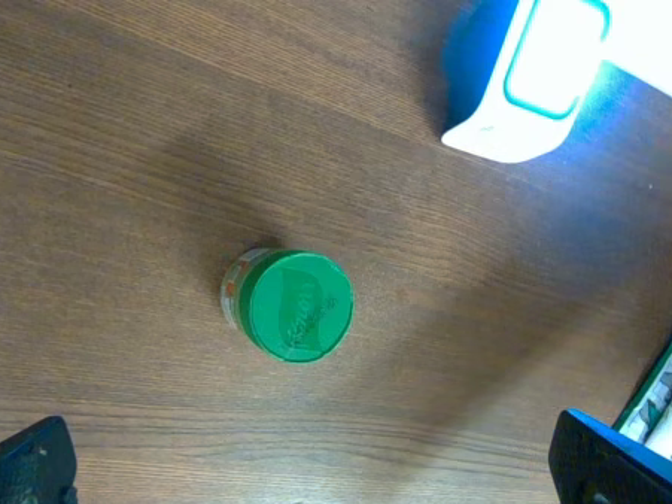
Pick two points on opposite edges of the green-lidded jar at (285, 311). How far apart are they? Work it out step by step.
Real span: about 6.3 cm
Edges: (282, 360), (291, 251)
Span in pixels = sqrt((291 - 282)^2 + (360 - 251)^2) = 109 px
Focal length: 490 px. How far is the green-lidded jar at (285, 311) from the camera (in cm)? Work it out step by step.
Depth = focal length * real span / span in pixels = 490 * 6.3 / 109 = 28.3 cm
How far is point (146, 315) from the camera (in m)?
0.33
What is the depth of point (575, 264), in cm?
48.0
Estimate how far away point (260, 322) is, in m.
0.27
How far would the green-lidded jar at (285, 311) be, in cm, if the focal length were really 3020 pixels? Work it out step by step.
Depth = focal length * real span / span in pixels = 3020 * 6.3 / 109 = 174.6 cm
